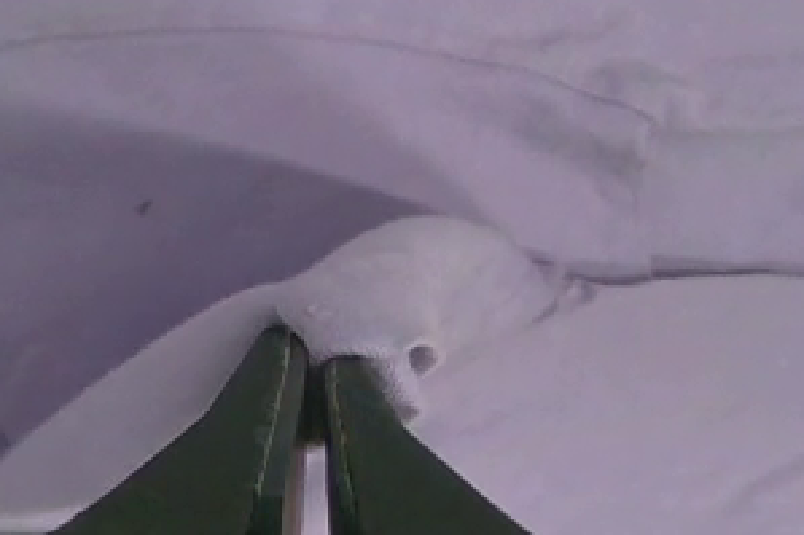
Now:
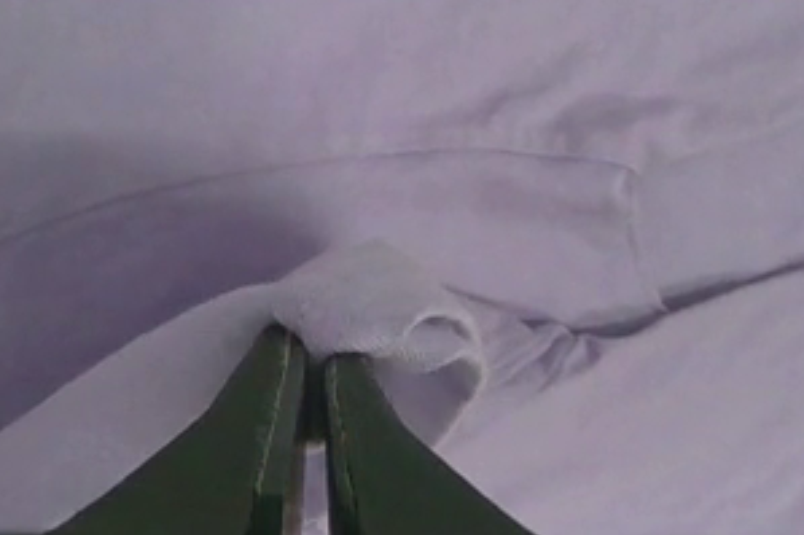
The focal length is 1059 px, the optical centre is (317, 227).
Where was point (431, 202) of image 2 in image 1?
[478, 116]
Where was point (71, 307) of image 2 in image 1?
[155, 120]
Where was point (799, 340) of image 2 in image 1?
[756, 340]
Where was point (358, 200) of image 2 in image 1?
[419, 95]
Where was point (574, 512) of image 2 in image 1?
[538, 452]
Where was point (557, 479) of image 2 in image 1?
[531, 414]
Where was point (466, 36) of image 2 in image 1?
out of view
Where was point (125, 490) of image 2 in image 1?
on the gripper
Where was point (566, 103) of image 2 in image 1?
[605, 60]
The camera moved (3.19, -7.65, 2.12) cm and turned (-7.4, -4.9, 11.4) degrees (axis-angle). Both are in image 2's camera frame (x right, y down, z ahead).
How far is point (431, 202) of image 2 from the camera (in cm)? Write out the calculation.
In image 1: (478, 116)
Lens distortion: small
Corrected for the turn = (478, 116) rotated by (7.4, 4.9, -11.4) degrees = (536, -68)
Parallax in y = -68 - 202 = -270 px
Pixels from centre = -68 - 227 = -295 px
Depth = (focal length * move down - pixels from centre * move ahead) / parallax = (1059 * (-7.65) - (-295) * 2.12) / (-270) = (-8101.35 - (-625.4)) / (-270) = -7475.95 / (-270) = 27.7 cm
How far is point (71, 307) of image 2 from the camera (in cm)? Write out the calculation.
In image 1: (155, 120)
Lens distortion: small
Corrected for the turn = (155, 120) rotated by (7.4, 4.9, -11.4) degrees = (212, 8)
Parallax in y = 8 - 307 = -299 px
Pixels from centre = 8 - 227 = -219 px
Depth = (focal length * move down - pixels from centre * move ahead) / parallax = (1059 * (-7.65) - (-219) * 2.12) / (-299) = (-8101.35 - (-464.28)) / (-299) = -7637.07 / (-299) = 25.5 cm
